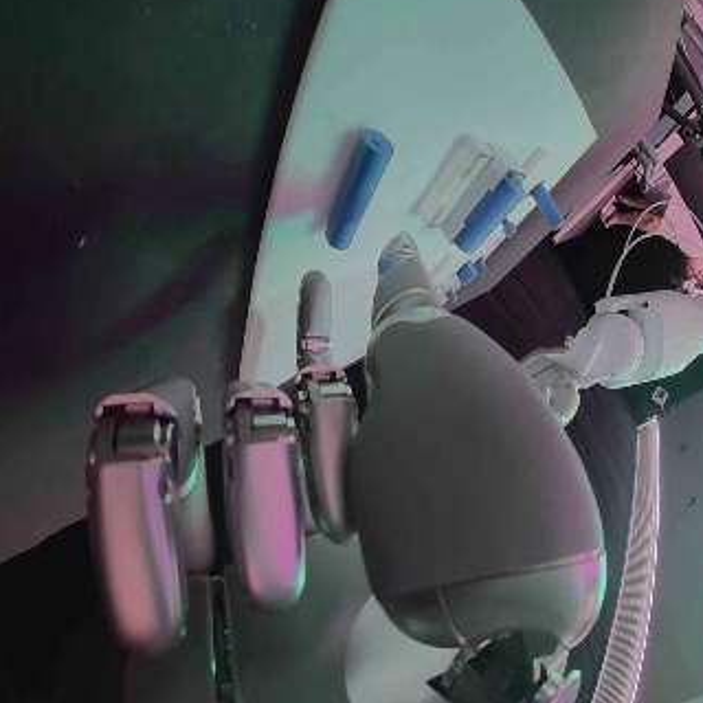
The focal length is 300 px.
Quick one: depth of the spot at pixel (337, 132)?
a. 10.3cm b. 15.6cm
a
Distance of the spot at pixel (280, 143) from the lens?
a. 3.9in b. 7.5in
a
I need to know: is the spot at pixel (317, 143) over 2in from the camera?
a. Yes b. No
a
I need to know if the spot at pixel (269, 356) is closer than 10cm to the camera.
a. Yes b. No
b
